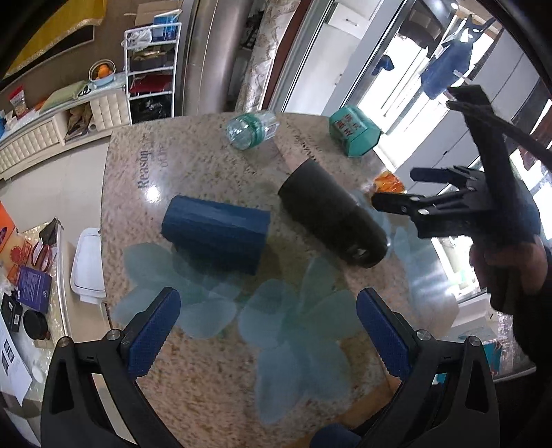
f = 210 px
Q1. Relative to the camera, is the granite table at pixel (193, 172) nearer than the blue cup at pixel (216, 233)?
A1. no

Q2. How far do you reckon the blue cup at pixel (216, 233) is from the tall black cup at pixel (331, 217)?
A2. 6.0 inches

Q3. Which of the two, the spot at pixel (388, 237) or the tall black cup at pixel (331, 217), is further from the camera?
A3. the spot at pixel (388, 237)

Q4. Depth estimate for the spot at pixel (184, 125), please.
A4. 14.4 inches

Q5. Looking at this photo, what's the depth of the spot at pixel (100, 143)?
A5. 43.8 inches

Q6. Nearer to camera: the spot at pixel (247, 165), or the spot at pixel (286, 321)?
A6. the spot at pixel (286, 321)

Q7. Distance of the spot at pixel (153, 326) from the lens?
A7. 3.1 inches

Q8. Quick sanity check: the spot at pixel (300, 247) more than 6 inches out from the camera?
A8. yes

